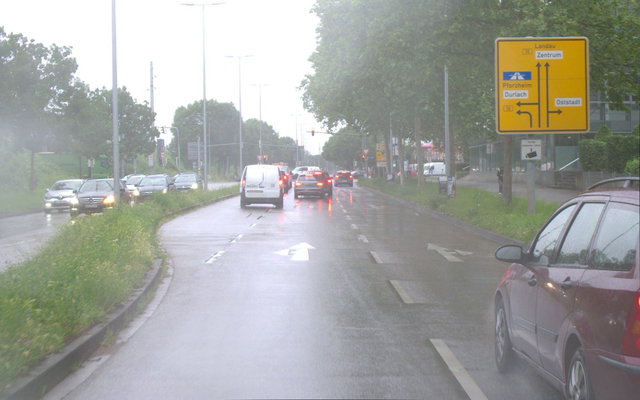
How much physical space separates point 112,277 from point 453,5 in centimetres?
2915

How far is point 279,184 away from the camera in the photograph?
151 feet

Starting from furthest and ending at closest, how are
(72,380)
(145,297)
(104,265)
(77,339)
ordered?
(104,265) > (145,297) > (77,339) > (72,380)

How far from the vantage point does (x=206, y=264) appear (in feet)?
61.5

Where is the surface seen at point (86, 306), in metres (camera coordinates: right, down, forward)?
(-1.99, 0.94, 9.79)

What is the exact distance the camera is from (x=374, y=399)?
26.2 ft

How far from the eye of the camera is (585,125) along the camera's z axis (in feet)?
104

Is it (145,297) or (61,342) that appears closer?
(61,342)

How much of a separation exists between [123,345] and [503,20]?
23.4 m

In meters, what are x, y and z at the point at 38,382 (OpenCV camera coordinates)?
(-1.92, 1.27, 7.86)

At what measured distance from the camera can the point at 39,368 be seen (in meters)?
8.19

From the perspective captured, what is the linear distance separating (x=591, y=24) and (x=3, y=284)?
25.9 m

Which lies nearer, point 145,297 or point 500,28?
point 145,297

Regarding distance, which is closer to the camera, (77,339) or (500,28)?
(77,339)

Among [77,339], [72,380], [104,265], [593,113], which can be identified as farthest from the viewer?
[593,113]

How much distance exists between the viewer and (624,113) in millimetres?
31549

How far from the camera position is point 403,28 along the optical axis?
36753 millimetres

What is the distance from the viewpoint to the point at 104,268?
1190 cm

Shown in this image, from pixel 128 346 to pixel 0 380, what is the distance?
3104mm

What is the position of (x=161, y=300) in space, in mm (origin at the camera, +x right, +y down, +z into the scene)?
(-1861, 1240, 13600)

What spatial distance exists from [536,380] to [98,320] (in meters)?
4.36

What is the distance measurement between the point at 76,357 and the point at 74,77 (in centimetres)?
6055

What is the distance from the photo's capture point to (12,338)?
26.5 feet
